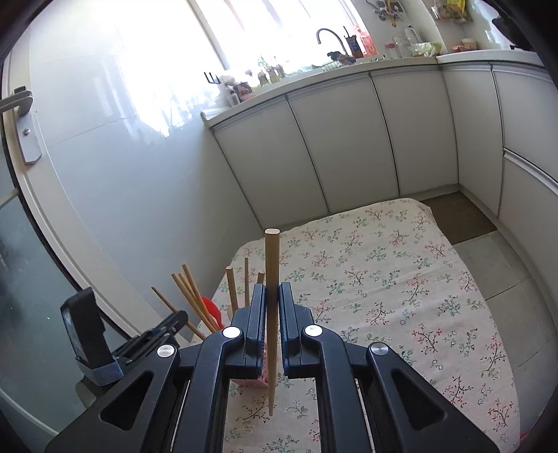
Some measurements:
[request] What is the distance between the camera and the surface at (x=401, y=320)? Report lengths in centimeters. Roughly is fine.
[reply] It's 31 cm away.
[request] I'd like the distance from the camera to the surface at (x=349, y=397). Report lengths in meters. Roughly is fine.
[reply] 0.04 m or so.
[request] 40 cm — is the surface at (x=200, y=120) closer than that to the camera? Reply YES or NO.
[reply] NO
